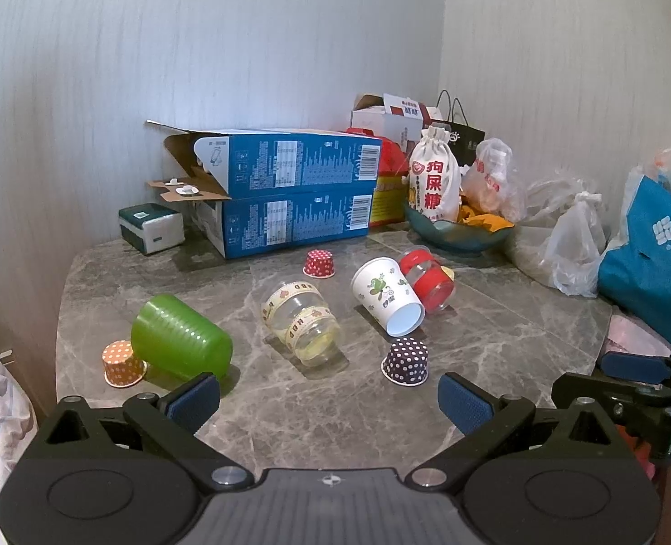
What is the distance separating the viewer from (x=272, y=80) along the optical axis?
27.20 inches

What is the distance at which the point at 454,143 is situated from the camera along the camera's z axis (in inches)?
36.11

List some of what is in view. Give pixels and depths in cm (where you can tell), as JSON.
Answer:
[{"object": "green cup", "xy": [181, 337], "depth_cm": 26.4}, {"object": "marble table", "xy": [487, 339], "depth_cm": 39.2}, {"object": "clear taped cup", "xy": [303, 323]}, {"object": "red-banded cup", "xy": [428, 278], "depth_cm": 41.7}, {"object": "white paper cup", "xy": [387, 296], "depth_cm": 37.0}]

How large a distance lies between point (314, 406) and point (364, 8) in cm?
97.8

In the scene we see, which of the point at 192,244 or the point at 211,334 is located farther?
the point at 192,244

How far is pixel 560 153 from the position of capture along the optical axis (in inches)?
30.49

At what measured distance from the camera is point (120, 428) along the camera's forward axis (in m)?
0.074

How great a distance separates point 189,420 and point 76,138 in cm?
66.3

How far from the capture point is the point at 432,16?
875mm

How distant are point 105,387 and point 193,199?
0.968 feet

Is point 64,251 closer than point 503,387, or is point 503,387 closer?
point 503,387

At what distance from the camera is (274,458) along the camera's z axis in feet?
0.746

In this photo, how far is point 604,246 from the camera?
0.575m

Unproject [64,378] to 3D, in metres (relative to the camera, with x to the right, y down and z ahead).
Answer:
(-0.285, 0.104, 0.257)

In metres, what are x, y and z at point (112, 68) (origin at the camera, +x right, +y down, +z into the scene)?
(-0.425, -0.409, 0.461)

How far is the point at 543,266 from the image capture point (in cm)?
54.1

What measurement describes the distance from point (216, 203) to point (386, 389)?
379 mm

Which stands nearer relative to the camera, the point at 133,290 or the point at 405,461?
the point at 405,461
